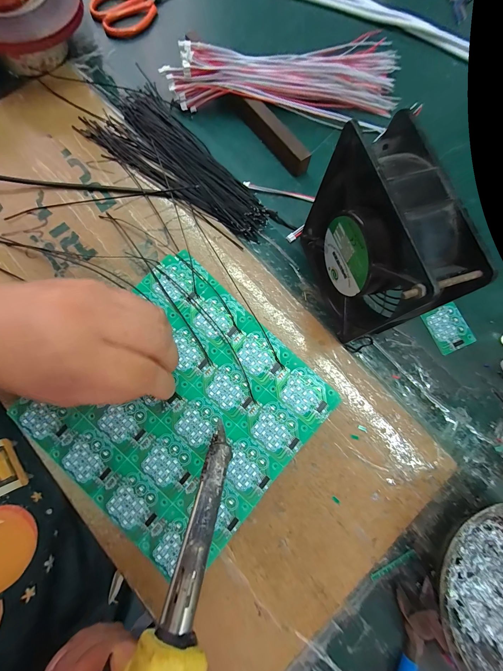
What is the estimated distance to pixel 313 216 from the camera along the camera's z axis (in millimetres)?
229

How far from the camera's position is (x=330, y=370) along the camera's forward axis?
0.234 metres

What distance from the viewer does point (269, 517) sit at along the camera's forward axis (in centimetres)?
20.6

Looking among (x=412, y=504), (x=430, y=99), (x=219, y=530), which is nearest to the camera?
(x=219, y=530)

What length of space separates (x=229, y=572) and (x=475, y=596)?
0.188 meters

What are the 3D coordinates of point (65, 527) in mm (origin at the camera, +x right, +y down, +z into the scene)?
(-154, 159, 203)

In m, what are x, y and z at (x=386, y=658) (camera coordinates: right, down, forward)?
(0.101, 0.244, 0.191)

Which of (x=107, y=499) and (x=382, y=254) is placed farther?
(x=107, y=499)

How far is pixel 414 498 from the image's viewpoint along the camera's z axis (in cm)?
21.5

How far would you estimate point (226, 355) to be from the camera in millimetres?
223

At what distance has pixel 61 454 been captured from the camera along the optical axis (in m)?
0.198

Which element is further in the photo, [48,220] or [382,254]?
[48,220]

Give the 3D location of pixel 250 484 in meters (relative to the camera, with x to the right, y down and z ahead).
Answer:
(-0.002, 0.119, 0.199)

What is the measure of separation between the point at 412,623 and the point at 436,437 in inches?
5.37

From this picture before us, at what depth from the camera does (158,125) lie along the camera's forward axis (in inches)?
11.17

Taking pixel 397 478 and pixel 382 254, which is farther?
pixel 397 478

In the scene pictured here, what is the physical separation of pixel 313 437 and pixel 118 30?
1.759 feet

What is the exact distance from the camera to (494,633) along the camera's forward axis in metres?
0.191

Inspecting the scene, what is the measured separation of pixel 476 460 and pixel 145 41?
60.3 centimetres

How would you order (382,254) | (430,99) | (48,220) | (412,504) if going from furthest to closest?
(430,99) > (48,220) > (412,504) > (382,254)

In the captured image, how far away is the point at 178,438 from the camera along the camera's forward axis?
0.672 ft

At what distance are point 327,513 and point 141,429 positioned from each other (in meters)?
0.168

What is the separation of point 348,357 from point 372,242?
0.351 ft
